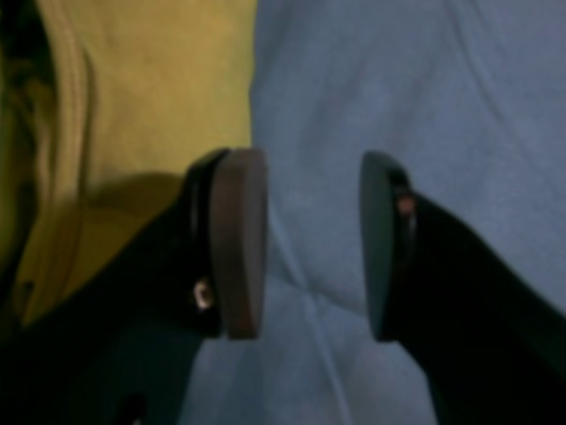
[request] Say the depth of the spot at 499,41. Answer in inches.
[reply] Maybe 8.5 in.
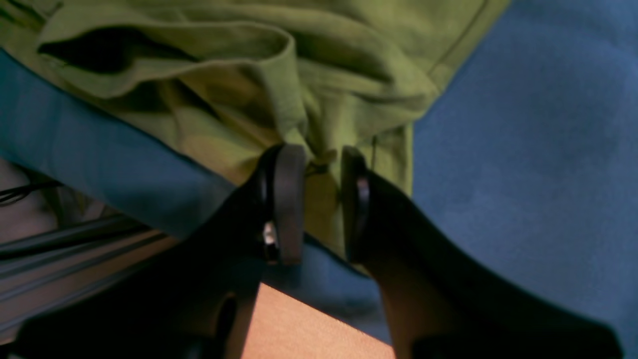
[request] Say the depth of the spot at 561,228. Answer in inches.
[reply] Maybe 4.6 in.
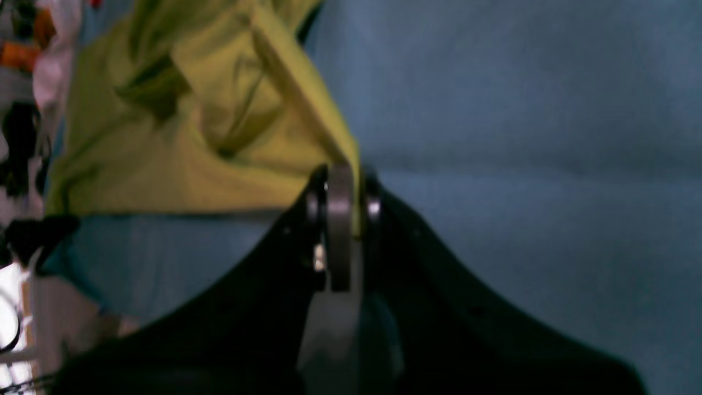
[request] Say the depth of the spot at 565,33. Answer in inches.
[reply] Maybe 4.0 in.
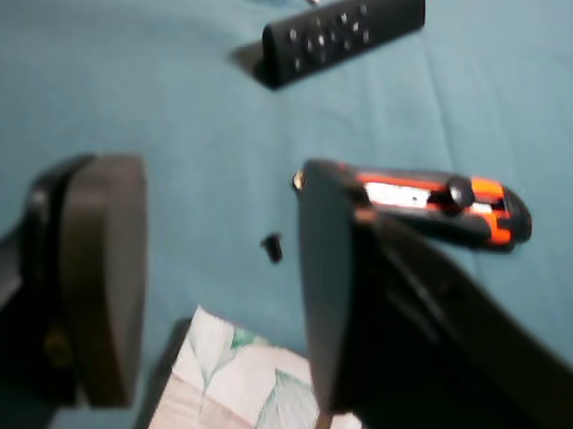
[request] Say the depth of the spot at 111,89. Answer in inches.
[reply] Maybe 12.9 in.
